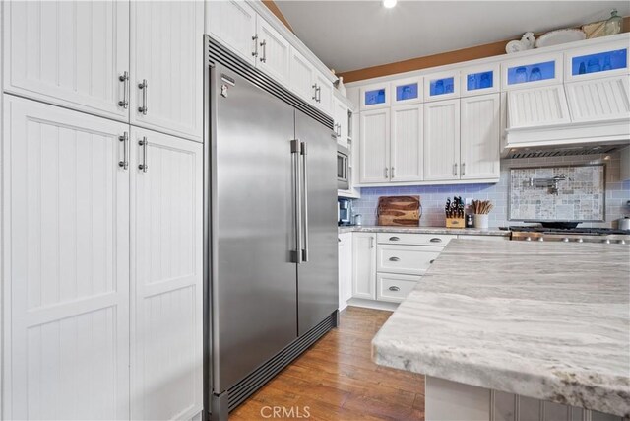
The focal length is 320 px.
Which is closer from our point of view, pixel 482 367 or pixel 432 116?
pixel 482 367

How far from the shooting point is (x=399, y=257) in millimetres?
3273

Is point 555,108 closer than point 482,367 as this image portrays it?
No

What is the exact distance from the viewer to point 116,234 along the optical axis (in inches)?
45.8

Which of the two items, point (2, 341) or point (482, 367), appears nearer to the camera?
point (482, 367)

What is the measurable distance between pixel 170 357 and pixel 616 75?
402cm

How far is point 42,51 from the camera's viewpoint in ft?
3.18

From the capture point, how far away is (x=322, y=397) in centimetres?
183

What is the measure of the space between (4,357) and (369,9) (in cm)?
326

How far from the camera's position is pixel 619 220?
2959mm

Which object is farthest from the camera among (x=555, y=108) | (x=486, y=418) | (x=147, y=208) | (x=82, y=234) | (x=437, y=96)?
(x=437, y=96)

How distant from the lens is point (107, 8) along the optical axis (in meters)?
1.14

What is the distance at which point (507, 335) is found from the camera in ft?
1.35

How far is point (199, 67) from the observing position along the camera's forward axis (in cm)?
153

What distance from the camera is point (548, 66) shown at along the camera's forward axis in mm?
3041

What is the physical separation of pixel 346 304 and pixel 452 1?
10.1 feet

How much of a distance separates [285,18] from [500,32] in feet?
7.07

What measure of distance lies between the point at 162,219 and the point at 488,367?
4.26 ft

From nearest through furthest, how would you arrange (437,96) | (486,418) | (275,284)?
(486,418)
(275,284)
(437,96)

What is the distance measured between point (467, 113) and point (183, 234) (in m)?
3.11

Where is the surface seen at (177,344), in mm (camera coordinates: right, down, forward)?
(-603, 588, 1402)

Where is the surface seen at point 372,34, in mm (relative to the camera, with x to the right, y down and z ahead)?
(587, -1795, 3254)

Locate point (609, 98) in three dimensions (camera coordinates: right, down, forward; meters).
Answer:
(2.57, -0.98, 2.78)
